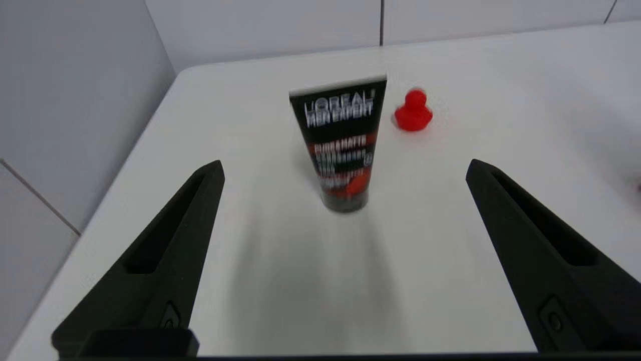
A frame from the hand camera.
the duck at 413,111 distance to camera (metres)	0.39
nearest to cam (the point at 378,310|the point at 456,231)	point at 378,310
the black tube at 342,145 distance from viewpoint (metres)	0.27
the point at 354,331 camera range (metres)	0.24
